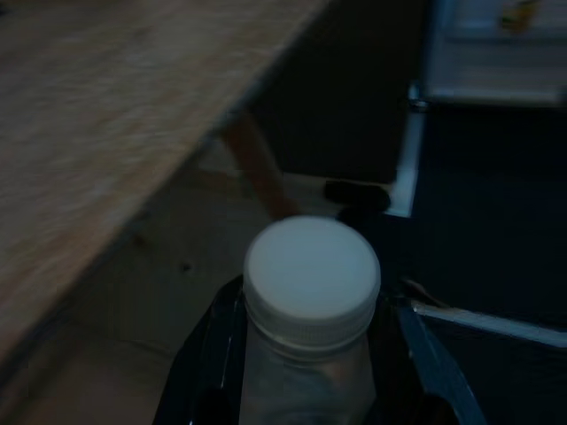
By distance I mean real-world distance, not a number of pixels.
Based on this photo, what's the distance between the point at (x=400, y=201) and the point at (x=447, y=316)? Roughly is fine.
38 centimeters
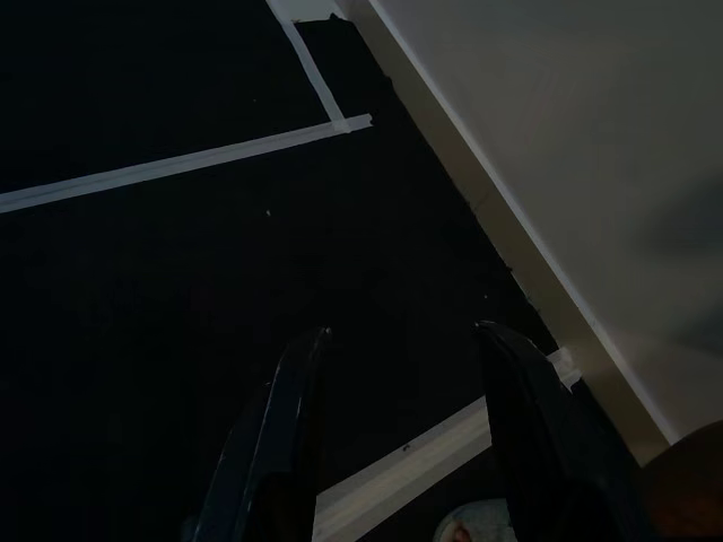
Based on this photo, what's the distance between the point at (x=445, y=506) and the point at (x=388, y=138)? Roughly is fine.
74 centimeters
